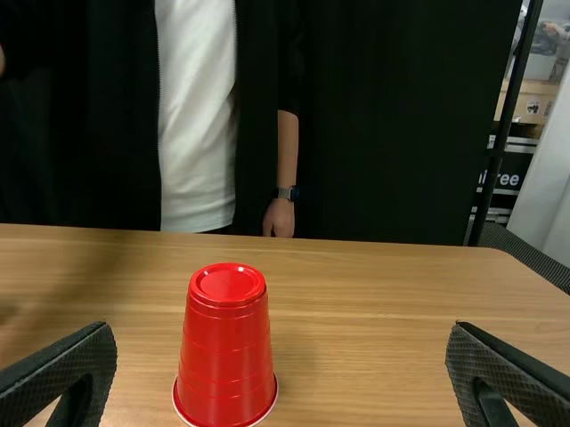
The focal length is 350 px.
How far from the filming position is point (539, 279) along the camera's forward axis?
55.8 centimetres

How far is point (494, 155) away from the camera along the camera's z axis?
1017mm

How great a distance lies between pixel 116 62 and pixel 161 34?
89 millimetres

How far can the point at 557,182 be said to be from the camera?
1.925m

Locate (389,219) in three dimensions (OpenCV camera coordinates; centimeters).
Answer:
(29.5, 1.1, 92.6)

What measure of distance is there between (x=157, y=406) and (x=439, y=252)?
0.535 m

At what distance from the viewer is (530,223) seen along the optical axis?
2.074 metres

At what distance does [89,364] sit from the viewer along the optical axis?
8.3 centimetres

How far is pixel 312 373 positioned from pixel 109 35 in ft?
1.914

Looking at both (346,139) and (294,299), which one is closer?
(294,299)

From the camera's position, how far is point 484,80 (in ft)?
2.724

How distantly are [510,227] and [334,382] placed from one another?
2357 mm

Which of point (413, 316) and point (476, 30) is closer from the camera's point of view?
point (413, 316)

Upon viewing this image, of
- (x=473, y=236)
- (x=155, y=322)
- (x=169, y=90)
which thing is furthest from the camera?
(x=473, y=236)

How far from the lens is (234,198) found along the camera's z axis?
2.268 feet

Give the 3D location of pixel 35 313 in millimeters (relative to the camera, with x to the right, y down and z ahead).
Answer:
(-284, 115, 398)

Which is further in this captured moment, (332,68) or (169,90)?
(332,68)

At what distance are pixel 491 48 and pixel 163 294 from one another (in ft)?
2.944

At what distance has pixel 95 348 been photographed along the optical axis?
8.6 centimetres

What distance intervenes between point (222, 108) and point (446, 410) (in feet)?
1.770

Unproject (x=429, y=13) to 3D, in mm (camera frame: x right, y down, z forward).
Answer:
(340, -456, 772)

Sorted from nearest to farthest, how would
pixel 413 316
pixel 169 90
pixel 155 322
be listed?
1. pixel 155 322
2. pixel 413 316
3. pixel 169 90

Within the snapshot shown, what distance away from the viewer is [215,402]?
0.893ft
